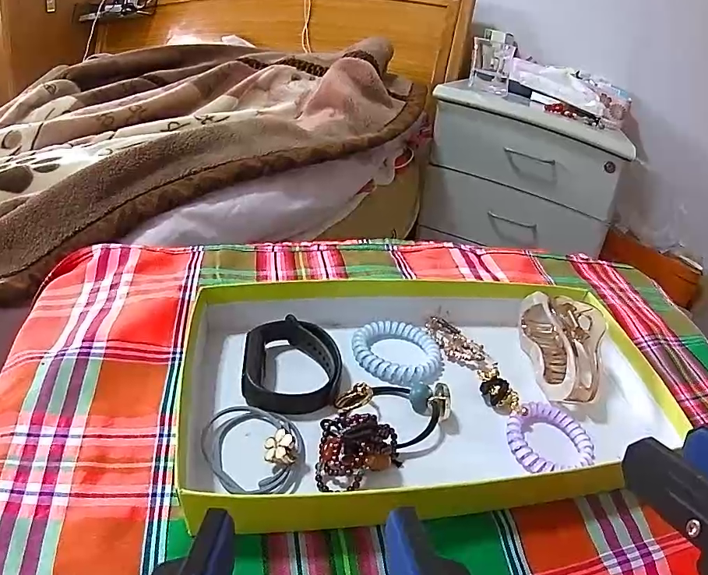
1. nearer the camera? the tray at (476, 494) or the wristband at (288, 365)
The tray
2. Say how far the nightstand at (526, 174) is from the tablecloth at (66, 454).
Roughly 895 millimetres
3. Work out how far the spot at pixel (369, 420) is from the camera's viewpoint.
Roughly 210 millimetres
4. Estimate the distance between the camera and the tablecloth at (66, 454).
Roughly 198 millimetres
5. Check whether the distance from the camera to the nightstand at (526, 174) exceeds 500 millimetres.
Yes
